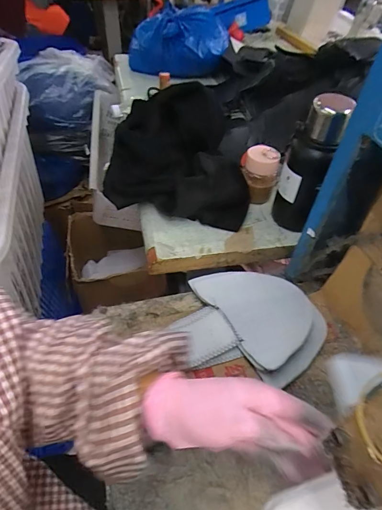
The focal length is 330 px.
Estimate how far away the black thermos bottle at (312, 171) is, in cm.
60.0
